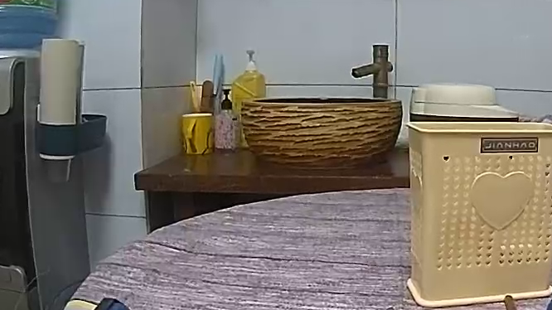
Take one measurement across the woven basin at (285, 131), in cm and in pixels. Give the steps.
True size ~ 14.5 cm
Edges: (321, 99), (321, 167)
Apparent size = 167 - 99 = 68 px
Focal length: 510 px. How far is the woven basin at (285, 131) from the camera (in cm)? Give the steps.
Distance from the camera = focal length * true size / apparent size = 510 * 14.5 / 68 = 108.8 cm
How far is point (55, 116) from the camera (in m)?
0.876
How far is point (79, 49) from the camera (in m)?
0.892
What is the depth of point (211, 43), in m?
1.462
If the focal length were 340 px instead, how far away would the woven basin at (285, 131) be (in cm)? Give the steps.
Distance from the camera = focal length * true size / apparent size = 340 * 14.5 / 68 = 72.5 cm
